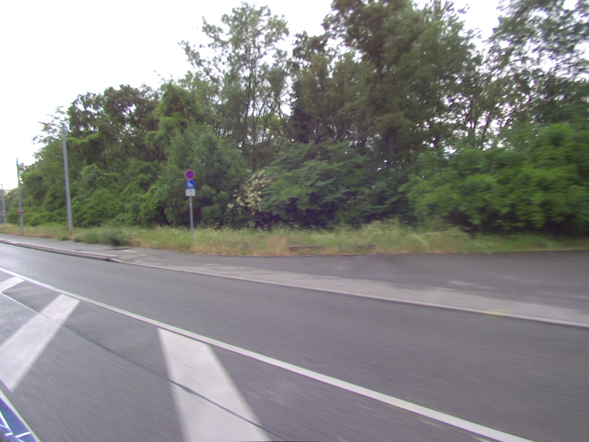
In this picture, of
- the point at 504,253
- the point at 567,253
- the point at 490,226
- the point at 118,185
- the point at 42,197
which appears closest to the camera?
the point at 567,253

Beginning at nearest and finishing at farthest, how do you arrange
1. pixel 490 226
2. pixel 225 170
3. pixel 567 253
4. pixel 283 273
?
1. pixel 283 273
2. pixel 567 253
3. pixel 490 226
4. pixel 225 170

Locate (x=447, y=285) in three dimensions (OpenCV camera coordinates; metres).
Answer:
(3.11, 1.28, 7.59)

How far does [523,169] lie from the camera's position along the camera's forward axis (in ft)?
47.0

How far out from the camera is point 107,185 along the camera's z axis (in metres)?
36.6

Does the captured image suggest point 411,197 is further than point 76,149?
No

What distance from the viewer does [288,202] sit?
1852 cm

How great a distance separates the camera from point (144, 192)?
3036cm

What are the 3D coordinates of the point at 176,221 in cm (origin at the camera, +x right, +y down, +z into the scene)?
(-718, 6, 2208)

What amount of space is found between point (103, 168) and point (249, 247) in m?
41.3

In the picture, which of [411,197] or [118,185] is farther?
[118,185]

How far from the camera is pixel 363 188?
63.6 feet

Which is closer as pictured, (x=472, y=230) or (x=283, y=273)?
(x=283, y=273)

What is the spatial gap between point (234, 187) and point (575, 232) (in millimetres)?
16873

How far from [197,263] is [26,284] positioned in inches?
187

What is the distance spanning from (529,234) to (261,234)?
1089 cm

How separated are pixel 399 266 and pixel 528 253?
5666 mm

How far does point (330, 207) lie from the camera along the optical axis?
1919 cm

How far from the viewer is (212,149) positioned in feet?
73.2

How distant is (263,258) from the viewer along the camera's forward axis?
45.3 feet

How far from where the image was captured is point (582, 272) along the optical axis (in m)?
8.31

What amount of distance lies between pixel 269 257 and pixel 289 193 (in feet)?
20.0

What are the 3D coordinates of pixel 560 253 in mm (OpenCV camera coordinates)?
(8362, 983, 11808)
